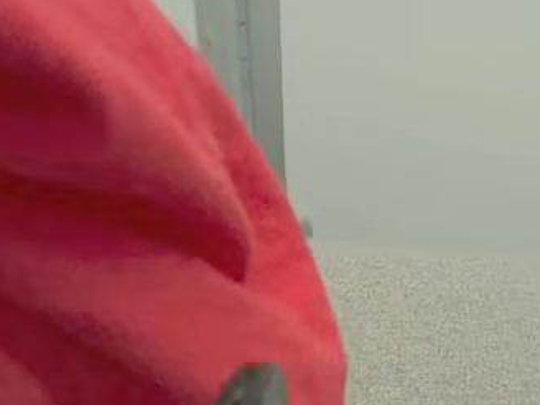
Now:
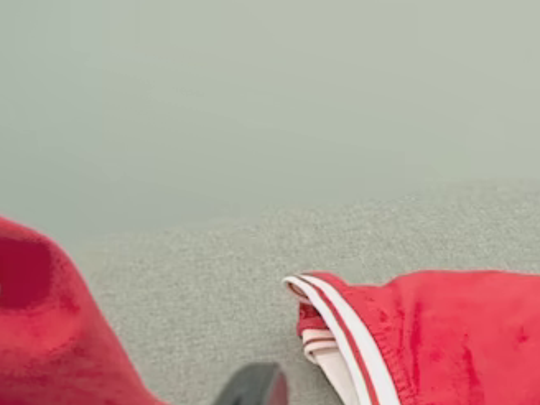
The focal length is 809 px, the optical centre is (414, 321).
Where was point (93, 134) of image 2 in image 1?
[421, 128]
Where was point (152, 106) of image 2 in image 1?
[486, 113]
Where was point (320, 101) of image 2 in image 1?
out of view
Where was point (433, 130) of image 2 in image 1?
out of view
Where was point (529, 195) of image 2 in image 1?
out of view
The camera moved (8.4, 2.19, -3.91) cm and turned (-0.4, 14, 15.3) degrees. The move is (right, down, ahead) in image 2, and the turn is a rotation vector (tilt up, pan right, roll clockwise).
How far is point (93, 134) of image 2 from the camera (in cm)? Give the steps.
Same point in image 1: (421, 128)
Lens distortion: small
Without the rotation = (421, 128) rotated by (0.4, -14, -15.3) degrees = (167, 147)
Parallax in x = 167 - 93 = 74 px
Pixels from centre = 167 - 414 = -247 px
Depth = (focal length * move right - pixels from centre * move ahead) / parallax = (809 * 8.4 - (-247) * (-3.91)) / 74 = (6795.6 - 965.77) / 74 = 5829.83 / 74 = 78.8 cm
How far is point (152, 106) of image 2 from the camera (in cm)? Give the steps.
Same point in image 1: (486, 113)
Lens distortion: small
Without the rotation = (486, 113) rotated by (0.4, -14, -15.3) degrees = (230, 118)
Parallax in x = 230 - 152 = 78 px
Pixels from centre = 230 - 414 = -184 px
Depth = (focal length * move right - pixels from centre * move ahead) / parallax = (809 * 8.4 - (-184) * (-3.91)) / 78 = (6795.6 - 719.44) / 78 = 6076.16 / 78 = 77.9 cm
